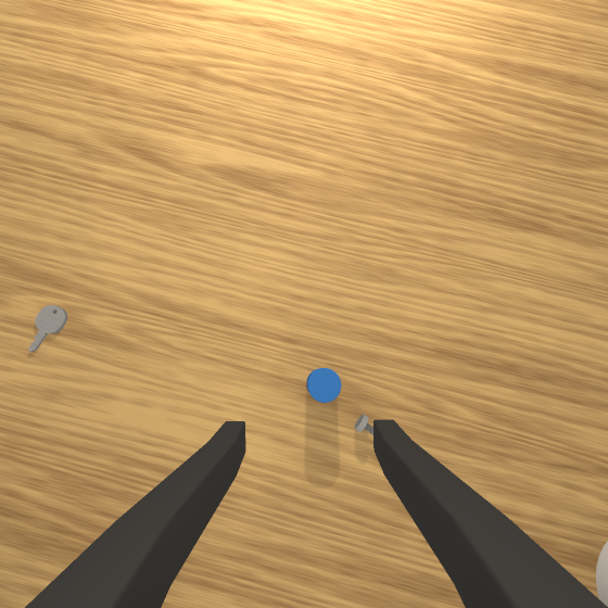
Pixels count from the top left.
1. Tell me the distance from the viewpoint to the surface at column 172, row 206. Tell me briefly.
Roughly 318 millimeters.
2. Find the distance between the bolt at column 363, row 425 and the camera. Tell me briefly.
The depth is 268 millimeters.
3. Taking 600 millimeters as the threshold, is the key at column 48, row 324 beyond it from the camera?
no
4. Please compare the surface at column 128, row 100 and the cylinder at column 324, row 384 and say which is nearer to the camera. Tell me briefly.
The cylinder at column 324, row 384 is the nearer one.
